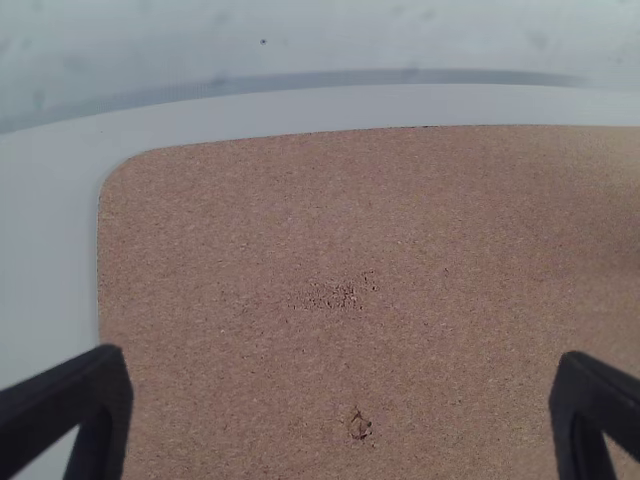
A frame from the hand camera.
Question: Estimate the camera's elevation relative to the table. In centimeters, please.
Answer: 25.0

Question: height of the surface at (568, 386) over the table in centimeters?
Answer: 17.0

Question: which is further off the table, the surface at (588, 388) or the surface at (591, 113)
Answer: surface at (588, 388)

